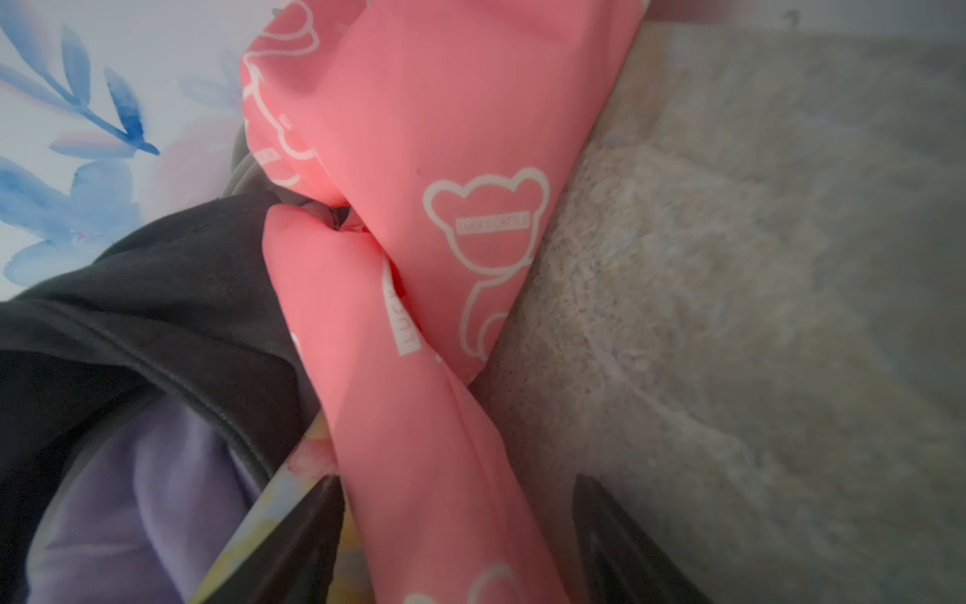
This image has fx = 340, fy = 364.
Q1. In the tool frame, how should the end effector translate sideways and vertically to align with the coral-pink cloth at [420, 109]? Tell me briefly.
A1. Shift 0.8 cm to the left and 9.0 cm up.

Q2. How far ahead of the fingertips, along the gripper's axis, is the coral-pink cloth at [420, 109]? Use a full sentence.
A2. Along the gripper's pointing direction, the coral-pink cloth at [420, 109] lies ahead of the fingertips by 3.5 cm.

